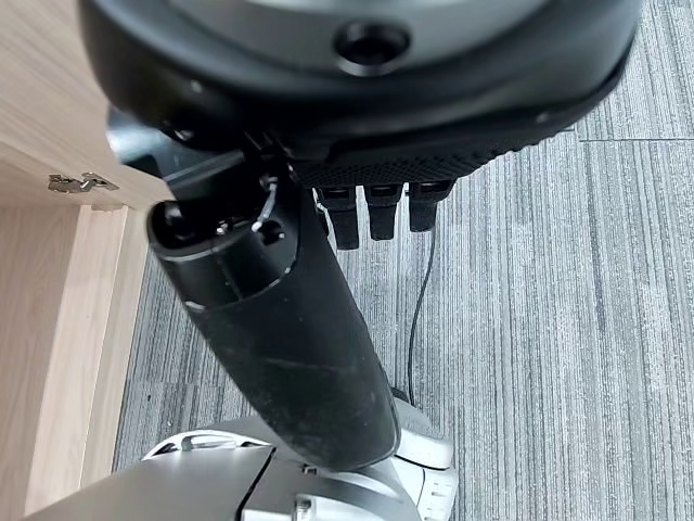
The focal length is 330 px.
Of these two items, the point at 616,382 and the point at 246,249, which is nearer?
the point at 246,249

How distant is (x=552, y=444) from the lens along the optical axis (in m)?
0.485

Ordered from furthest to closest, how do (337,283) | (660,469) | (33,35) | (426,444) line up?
1. (660,469)
2. (33,35)
3. (426,444)
4. (337,283)

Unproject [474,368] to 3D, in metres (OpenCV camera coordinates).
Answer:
(0.205, 0.155, 0.523)

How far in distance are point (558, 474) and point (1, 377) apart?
92.8 cm

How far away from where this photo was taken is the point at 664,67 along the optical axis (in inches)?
22.78

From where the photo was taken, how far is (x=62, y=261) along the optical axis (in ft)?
1.971

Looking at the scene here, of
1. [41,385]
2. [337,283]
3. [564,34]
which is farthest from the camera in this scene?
[41,385]

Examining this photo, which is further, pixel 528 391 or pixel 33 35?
pixel 528 391

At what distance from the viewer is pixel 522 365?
0.513 metres

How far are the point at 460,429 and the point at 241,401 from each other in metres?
0.362

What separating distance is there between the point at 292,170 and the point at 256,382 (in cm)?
4.9

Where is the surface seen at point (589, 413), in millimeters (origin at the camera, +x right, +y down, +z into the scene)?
(360, 210, 485)

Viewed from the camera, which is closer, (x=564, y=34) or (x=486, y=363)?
(x=564, y=34)

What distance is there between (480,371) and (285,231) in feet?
1.758

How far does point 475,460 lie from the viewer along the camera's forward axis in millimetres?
498

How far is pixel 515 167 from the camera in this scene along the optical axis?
584mm

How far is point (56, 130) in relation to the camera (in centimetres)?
40.2

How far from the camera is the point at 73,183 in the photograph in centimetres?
51.1

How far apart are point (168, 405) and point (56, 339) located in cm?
22.4

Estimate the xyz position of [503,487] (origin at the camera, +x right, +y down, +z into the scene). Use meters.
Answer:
(0.233, 0.321, 0.485)

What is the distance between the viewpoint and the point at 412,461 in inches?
9.61

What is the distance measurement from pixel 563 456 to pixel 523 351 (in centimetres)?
15.5
